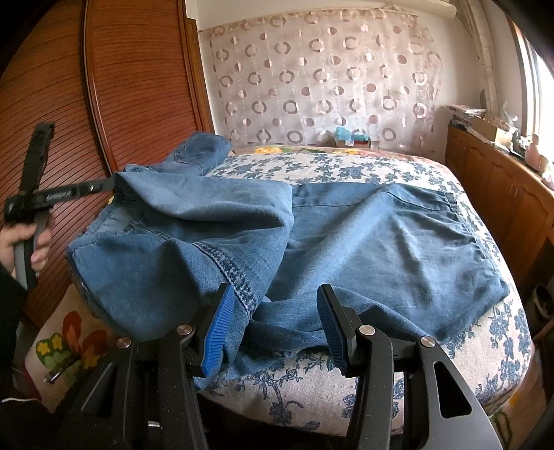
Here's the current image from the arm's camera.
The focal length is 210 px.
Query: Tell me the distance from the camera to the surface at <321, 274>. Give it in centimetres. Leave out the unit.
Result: 21.1
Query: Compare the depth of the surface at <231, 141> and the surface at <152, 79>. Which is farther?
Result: surface at <231, 141>
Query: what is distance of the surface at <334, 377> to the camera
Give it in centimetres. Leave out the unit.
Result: 13.2
